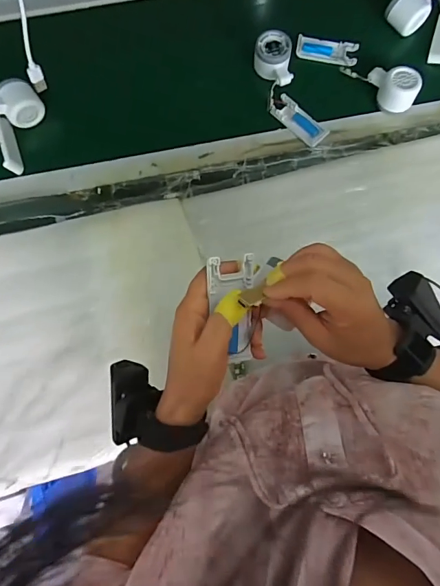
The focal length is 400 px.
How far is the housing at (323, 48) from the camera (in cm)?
68.9
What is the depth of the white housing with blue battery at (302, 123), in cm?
65.6
